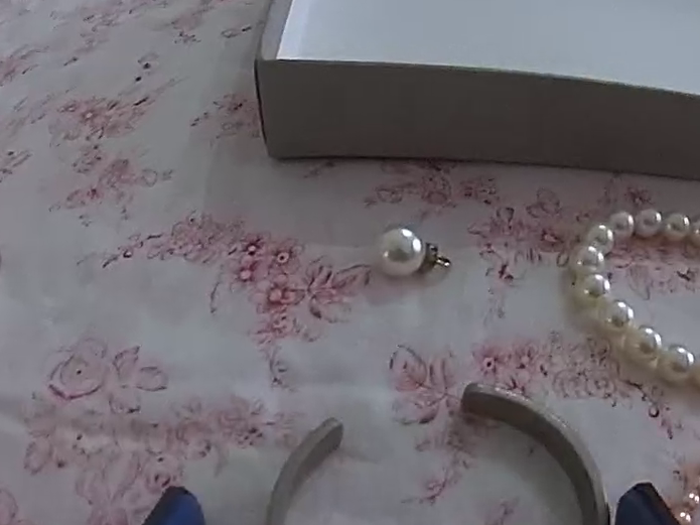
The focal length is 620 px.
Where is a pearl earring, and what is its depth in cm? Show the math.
Location: (406, 255)
Edge pixels: (377, 252), (439, 252)
Apparent size = 439 - 377 = 62 px
Physical size ≈ 1.6 cm
Distance = focal length * physical size / apparent size = 620 * 1.6 / 62 = 16.0 cm
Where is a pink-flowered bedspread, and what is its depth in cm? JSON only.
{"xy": [9, 277], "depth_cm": 14.9}
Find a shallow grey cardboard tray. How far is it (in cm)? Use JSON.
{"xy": [316, 109], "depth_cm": 16.2}
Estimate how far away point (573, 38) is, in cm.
23.2
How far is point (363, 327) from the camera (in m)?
0.147
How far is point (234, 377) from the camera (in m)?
0.137
